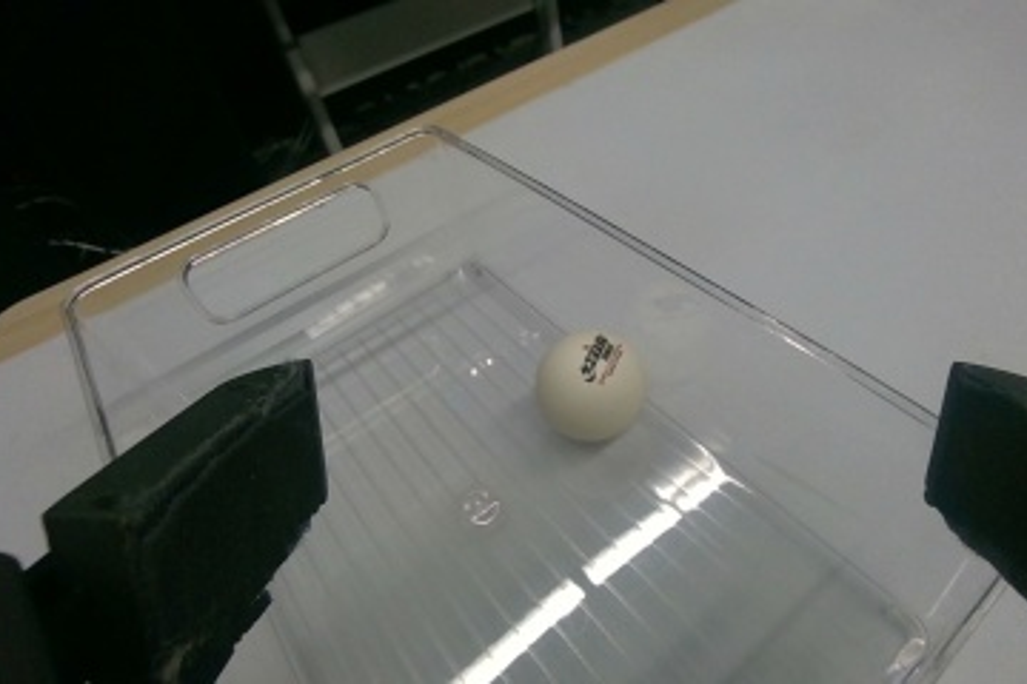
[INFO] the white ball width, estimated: 0.039 m.
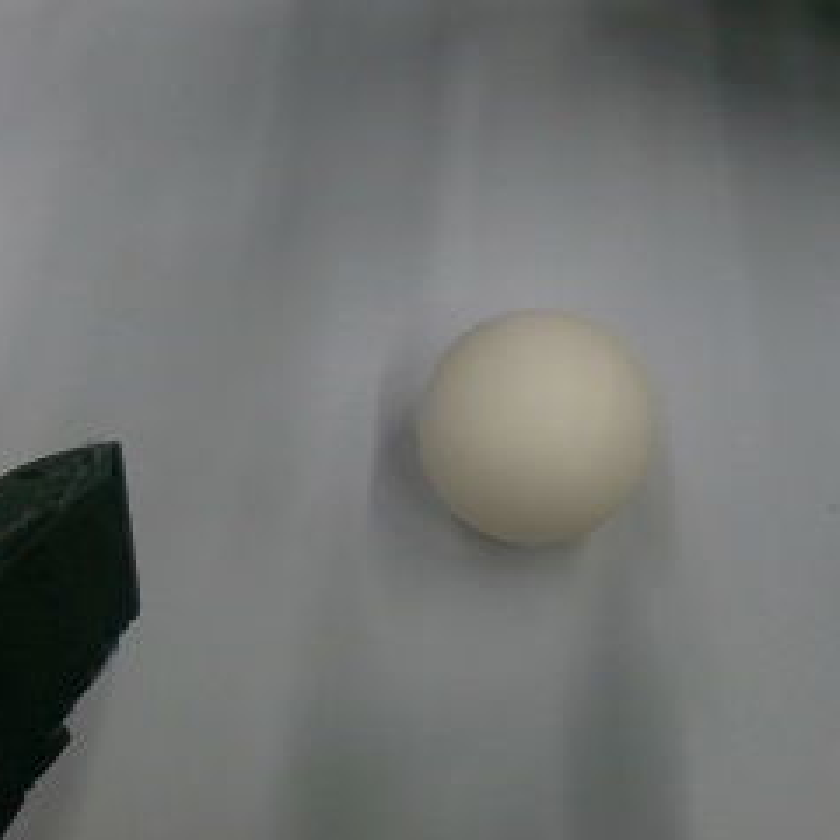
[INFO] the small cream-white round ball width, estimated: 0.039 m.
